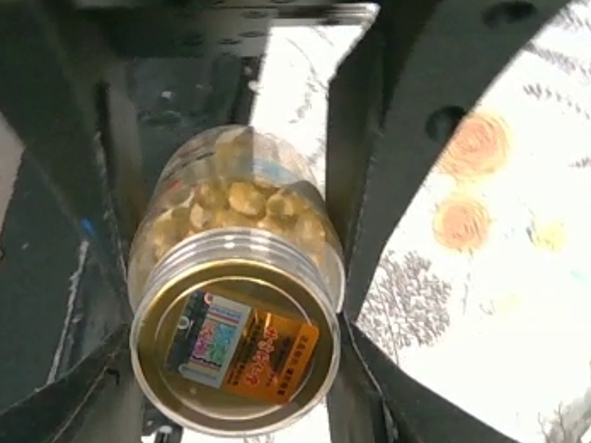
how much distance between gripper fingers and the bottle 30 millimetres
